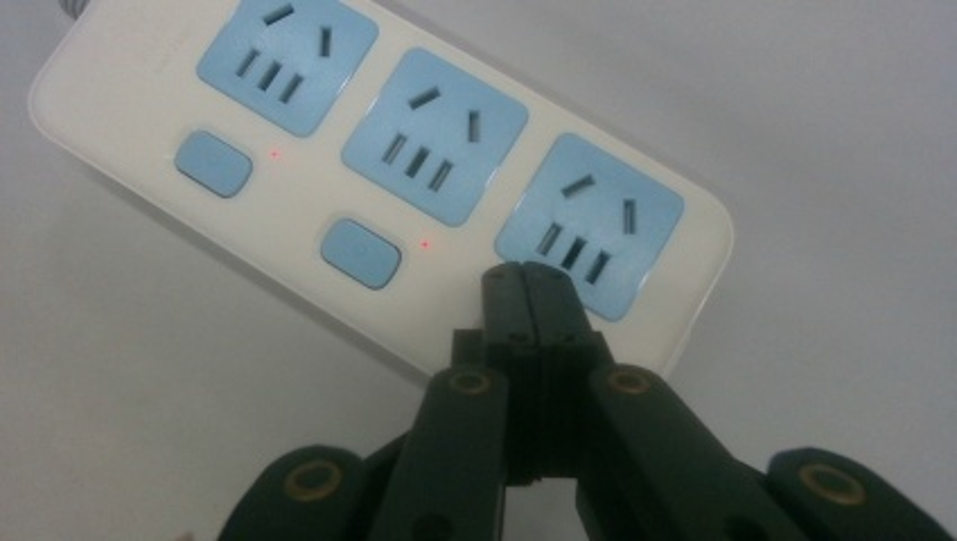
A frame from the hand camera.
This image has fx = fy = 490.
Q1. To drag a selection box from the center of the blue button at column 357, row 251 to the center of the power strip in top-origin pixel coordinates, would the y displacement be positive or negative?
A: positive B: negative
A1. B: negative

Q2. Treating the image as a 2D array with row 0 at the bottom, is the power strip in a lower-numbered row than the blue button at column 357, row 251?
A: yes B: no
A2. B: no

